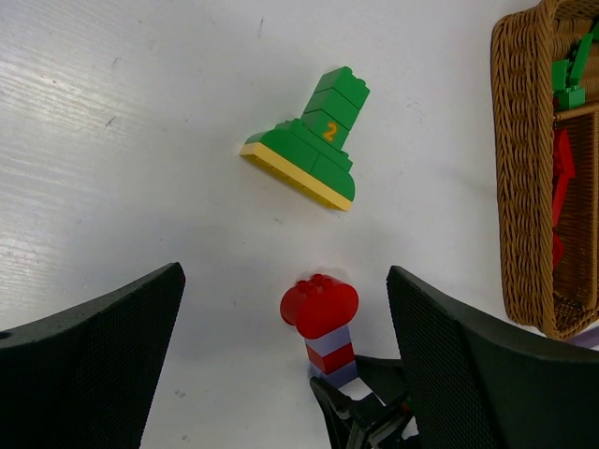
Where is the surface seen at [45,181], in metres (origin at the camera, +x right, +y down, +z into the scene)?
(-0.160, -0.029, 0.230)

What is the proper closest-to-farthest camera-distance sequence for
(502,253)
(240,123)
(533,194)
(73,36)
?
(73,36) < (240,123) < (533,194) < (502,253)

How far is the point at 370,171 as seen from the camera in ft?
1.14

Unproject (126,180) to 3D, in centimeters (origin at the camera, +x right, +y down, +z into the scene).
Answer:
(-11.8, -3.2, 25.1)

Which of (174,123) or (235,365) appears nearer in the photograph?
(174,123)

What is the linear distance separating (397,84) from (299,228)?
16.7 cm

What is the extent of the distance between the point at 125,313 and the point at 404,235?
1.045 feet

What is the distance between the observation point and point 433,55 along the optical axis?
1.188 feet

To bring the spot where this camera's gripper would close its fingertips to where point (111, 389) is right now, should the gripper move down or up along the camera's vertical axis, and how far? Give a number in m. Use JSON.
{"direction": "down", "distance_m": 0.025}

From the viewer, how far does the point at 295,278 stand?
32.4 centimetres

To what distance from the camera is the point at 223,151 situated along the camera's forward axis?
0.28 meters

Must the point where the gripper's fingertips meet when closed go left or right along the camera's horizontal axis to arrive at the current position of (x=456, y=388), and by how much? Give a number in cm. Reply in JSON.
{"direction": "right", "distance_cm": 4.2}

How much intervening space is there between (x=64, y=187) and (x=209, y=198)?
0.10 meters

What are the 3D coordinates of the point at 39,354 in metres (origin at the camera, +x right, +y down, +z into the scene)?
(-0.049, 0.024, 0.068)

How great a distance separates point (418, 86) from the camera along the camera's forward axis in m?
0.36

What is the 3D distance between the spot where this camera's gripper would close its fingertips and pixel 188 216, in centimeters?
14.8

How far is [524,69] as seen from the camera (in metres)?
0.37

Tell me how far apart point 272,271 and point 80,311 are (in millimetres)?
223

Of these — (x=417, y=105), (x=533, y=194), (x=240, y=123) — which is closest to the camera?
(x=240, y=123)

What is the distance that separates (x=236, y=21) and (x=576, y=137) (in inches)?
16.32

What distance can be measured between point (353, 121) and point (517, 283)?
1.040 ft

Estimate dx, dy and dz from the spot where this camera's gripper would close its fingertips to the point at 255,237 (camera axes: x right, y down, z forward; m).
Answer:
(-0.029, -0.009, 0.152)

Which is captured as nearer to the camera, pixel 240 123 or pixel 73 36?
pixel 73 36

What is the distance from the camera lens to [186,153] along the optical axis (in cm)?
26.7

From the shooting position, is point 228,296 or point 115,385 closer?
point 115,385

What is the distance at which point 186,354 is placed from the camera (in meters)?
0.29

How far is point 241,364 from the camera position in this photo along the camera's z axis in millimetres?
311
